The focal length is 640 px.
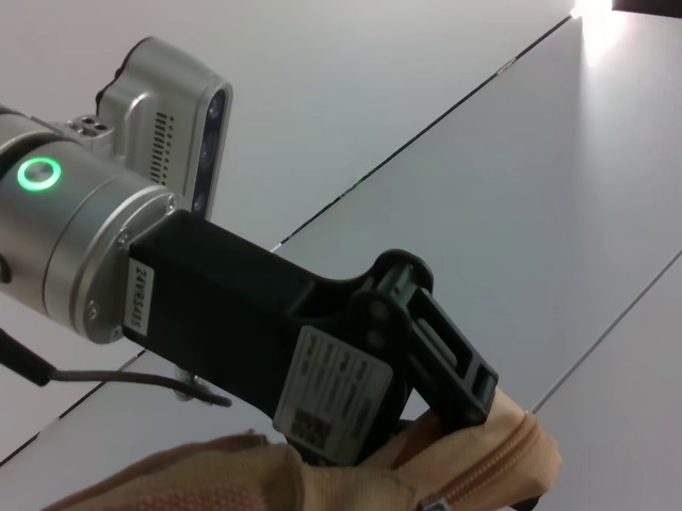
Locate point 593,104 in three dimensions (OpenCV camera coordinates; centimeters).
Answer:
(34.3, -21.4, 91.3)

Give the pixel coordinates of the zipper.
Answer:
[501, 468]

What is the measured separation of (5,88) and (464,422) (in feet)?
2.145

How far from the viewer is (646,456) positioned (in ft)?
1.749

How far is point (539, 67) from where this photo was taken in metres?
1.031

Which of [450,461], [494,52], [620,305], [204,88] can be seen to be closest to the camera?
[450,461]

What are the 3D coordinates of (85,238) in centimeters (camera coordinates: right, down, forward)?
(-7.2, -0.5, 18.0)

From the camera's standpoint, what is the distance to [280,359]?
194mm

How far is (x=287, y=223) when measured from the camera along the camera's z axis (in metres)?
0.910

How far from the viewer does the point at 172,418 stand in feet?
2.332

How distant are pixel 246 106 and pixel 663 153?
514 mm

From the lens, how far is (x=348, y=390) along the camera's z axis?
0.191 metres

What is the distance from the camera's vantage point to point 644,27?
40.23 inches

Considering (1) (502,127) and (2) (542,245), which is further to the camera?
(1) (502,127)

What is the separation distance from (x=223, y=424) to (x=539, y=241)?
0.410m

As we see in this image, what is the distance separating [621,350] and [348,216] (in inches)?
16.63

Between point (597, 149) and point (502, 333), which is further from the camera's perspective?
point (597, 149)

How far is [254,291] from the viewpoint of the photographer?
0.621 feet
